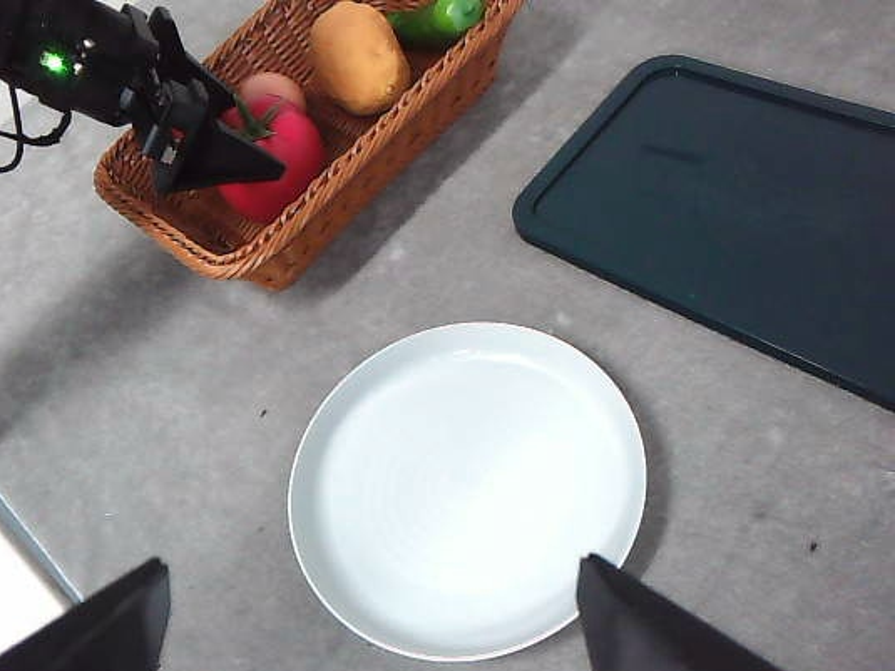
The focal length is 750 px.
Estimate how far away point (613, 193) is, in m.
0.456
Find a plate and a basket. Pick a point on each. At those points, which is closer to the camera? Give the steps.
Plate: at (469, 486), depth: about 39.5 cm
Basket: at (310, 178), depth: about 49.1 cm
Compare the depths: 39.5 < 49.1
Closer to the camera: plate
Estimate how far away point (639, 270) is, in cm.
42.3
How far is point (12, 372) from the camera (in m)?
0.562
